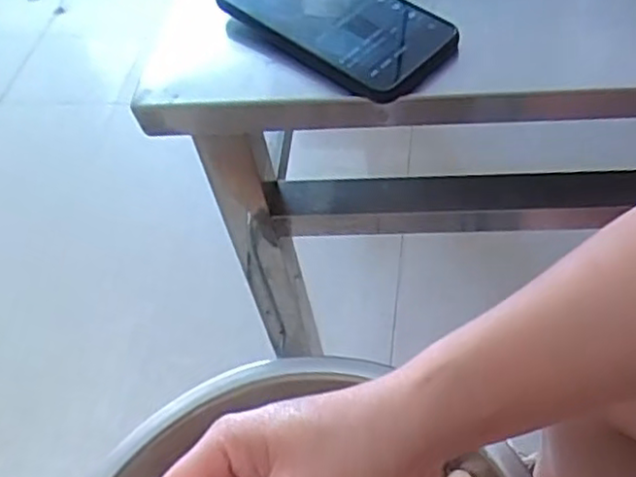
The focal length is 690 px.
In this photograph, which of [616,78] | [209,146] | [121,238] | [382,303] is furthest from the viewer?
[121,238]

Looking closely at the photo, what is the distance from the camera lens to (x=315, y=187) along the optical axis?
549mm

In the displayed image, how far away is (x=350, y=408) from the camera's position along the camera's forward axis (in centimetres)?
27.4

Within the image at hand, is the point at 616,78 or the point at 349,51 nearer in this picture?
the point at 349,51

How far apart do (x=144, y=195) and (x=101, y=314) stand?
0.183 meters

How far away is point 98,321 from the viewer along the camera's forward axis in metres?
1.011

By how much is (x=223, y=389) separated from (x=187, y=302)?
0.537 m

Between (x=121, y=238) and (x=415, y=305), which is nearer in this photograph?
(x=415, y=305)

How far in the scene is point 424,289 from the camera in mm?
926

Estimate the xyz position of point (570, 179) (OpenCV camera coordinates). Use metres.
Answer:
(0.196, -0.046, 0.519)

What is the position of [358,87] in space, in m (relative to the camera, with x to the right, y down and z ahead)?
(0.024, -0.087, 0.399)

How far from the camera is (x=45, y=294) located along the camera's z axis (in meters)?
1.066

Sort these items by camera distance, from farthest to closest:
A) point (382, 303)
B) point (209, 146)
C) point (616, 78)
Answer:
point (382, 303), point (616, 78), point (209, 146)

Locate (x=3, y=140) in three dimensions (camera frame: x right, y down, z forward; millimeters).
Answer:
(-554, -173, 1274)

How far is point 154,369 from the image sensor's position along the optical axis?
97.7 cm

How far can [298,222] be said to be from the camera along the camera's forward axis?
0.535 m

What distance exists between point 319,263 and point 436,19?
0.520 m

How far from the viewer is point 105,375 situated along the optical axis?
0.980 m

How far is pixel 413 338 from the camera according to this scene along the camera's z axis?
99.3cm

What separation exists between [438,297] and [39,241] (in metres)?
0.637

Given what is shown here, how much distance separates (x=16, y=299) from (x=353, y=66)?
2.766 feet

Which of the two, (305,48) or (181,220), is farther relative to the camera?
(181,220)

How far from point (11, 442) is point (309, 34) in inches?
30.18
